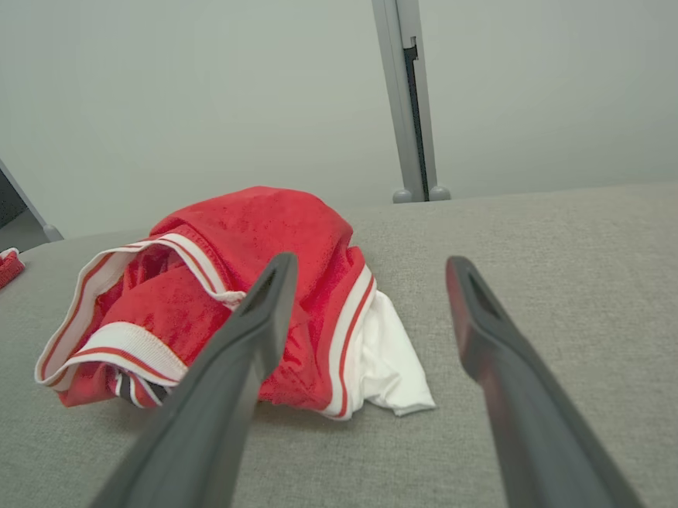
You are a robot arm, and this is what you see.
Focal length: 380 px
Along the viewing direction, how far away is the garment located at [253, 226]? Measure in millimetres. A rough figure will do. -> 267 millimetres
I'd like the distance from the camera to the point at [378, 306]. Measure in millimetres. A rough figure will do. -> 254 millimetres
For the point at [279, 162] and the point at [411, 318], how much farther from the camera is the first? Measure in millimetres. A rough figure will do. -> 494 millimetres
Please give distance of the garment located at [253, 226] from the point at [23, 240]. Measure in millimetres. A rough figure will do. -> 2039 millimetres
